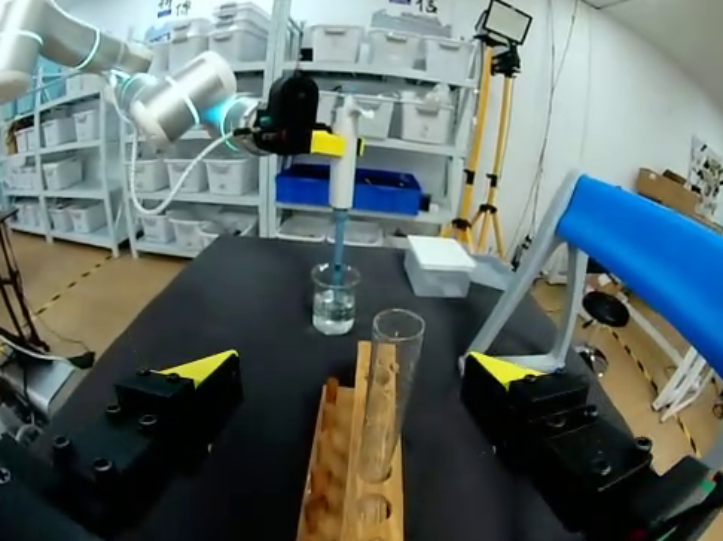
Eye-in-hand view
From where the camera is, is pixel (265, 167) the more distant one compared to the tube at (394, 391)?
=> Yes
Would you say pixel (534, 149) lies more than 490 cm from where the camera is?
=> No
